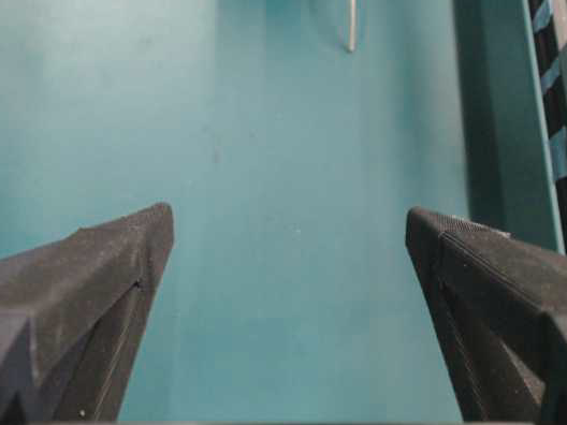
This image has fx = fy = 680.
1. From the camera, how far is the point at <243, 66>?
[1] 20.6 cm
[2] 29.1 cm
[2]
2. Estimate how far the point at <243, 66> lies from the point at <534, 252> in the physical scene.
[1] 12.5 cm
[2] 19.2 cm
[2]
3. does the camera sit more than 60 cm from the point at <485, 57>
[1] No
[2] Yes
[1]
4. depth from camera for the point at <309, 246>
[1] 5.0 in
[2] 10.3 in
[2]
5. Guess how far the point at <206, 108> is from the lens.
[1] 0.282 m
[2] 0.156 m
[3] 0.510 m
[1]
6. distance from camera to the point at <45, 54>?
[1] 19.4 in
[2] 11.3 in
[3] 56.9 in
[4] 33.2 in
[2]
